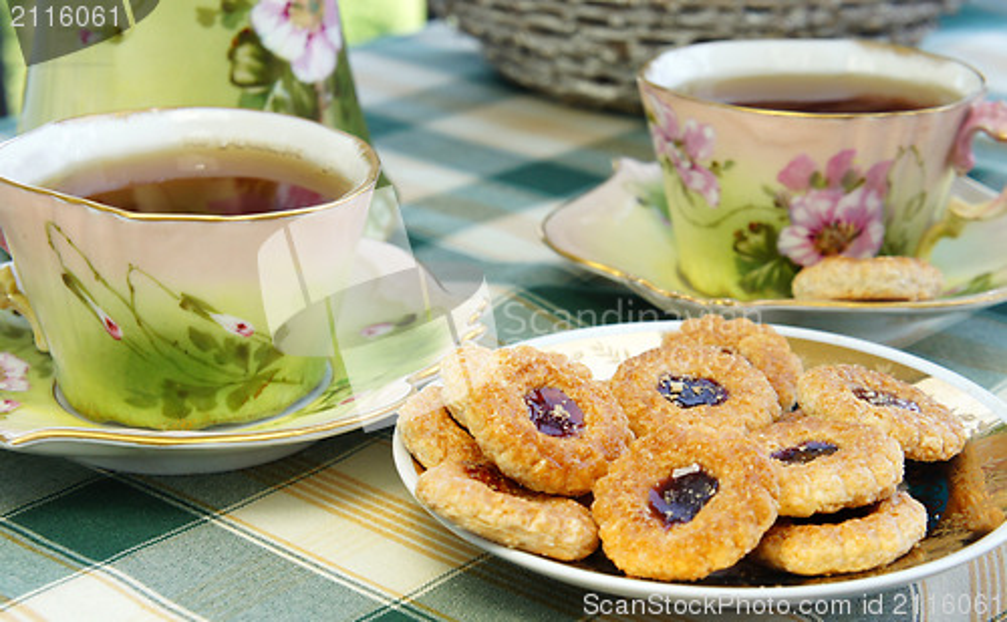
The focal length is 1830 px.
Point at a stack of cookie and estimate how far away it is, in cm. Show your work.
Position in the image: (677, 453)
Endpoints: (403, 441), (959, 449)
Span in pixels = sqrt((959 - 403)**2 + (449 - 441)**2) = 556 px
Actual span ~ 14.0 cm
Distance from the camera = focal length * actual span / span in pixels = 1830 * 14.0 / 556 = 46.1 cm
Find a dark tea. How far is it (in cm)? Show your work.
Position in the image: (204, 184)
Endpoints: (43, 184), (349, 184)
Span in pixels = 349 - 43 = 306 px
Actual span ~ 9.3 cm
Distance from the camera = focal length * actual span / span in pixels = 1830 * 9.3 / 306 = 55.6 cm
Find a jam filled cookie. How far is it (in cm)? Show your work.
Position in the image: (685, 504)
Endpoints: (599, 532), (774, 474)
Span in pixels = sqrt((774 - 599)**2 + (532 - 474)**2) = 184 px
Actual span ~ 4.5 cm
Distance from the camera = focal length * actual span / span in pixels = 1830 * 4.5 / 184 = 44.8 cm
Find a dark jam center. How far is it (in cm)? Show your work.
Position in the image: (683, 496)
Endpoints: (655, 512), (715, 478)
Span in pixels = sqrt((715 - 655)**2 + (512 - 478)**2) = 69 px
Actual span ~ 1.7 cm
Distance from the camera = focal length * actual span / span in pixels = 1830 * 1.7 / 69 = 45.1 cm
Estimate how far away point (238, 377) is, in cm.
51.4
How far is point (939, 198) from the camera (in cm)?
62.2
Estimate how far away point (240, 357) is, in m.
0.511
